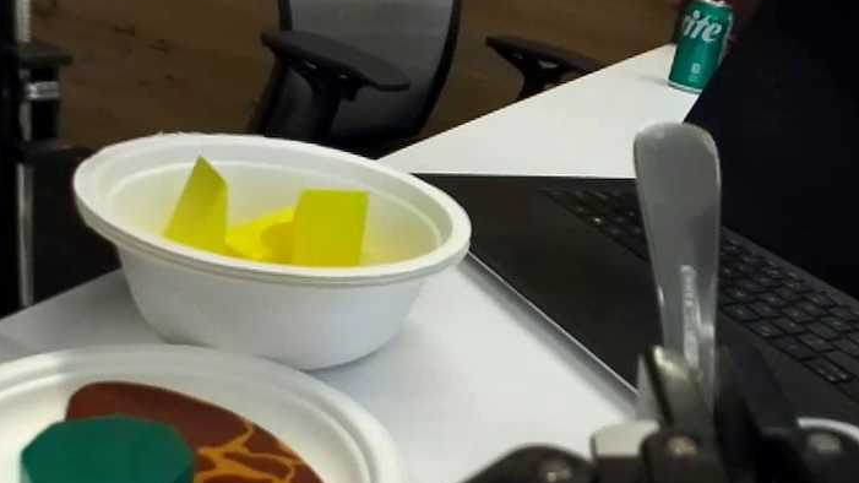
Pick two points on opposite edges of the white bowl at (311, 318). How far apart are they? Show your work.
Real span ≈ 12.3 cm
Edge pixels: (78, 207), (423, 281)
Span in pixels = √((423 − 78)² + (281 − 207)²) = 353 px
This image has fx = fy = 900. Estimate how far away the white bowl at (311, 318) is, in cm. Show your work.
Distance = focal length × real span / span in pixels = 900 × 12.3 / 353 = 31.4 cm
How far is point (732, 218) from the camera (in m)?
0.65
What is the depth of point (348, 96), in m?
1.33
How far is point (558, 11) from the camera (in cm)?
200.5
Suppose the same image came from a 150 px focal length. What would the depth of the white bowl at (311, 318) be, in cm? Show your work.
Distance = focal length × real span / span in pixels = 150 × 12.3 / 353 = 5.2 cm
